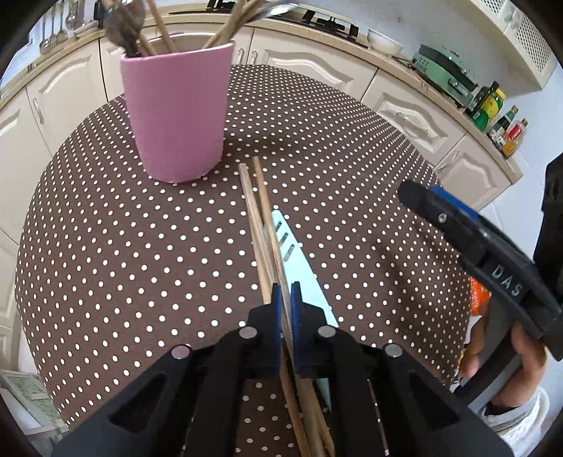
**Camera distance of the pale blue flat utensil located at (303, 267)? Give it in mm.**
151 millimetres

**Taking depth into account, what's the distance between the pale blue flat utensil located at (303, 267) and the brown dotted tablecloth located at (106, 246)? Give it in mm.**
152 millimetres

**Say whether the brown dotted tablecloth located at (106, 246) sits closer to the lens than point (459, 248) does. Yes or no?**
No

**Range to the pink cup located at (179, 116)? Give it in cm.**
11 centimetres

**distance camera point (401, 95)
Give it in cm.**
51 centimetres

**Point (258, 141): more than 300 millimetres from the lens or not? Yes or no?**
No

